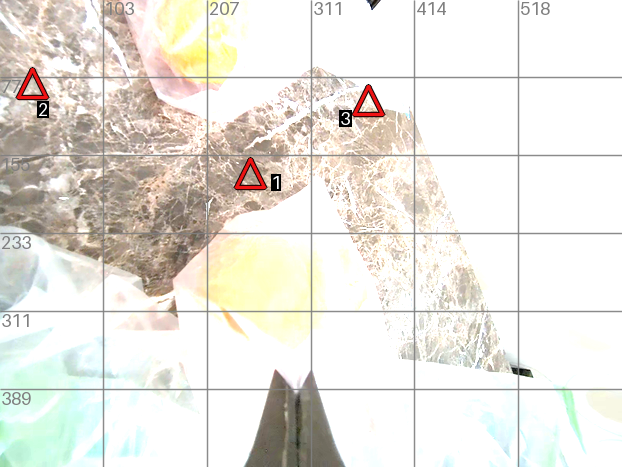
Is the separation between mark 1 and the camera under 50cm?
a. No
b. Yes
b.
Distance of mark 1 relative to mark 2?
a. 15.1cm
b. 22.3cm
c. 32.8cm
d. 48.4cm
a.
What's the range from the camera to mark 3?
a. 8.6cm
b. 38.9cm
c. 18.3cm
b.
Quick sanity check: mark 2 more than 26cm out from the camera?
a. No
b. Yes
a.
